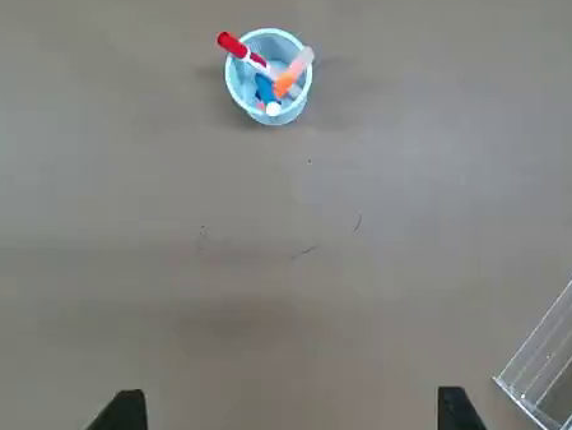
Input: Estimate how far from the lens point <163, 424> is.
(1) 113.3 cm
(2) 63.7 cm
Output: 2
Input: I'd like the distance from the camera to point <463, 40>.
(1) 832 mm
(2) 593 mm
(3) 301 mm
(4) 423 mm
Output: 2
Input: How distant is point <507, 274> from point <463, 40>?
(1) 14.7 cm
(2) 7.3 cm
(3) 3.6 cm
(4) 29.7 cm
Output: 4
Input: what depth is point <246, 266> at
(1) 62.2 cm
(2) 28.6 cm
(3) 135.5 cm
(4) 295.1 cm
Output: 1
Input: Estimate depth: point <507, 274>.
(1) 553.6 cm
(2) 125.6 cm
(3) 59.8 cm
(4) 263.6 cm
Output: 3
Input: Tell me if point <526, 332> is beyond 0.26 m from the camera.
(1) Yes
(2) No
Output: 1
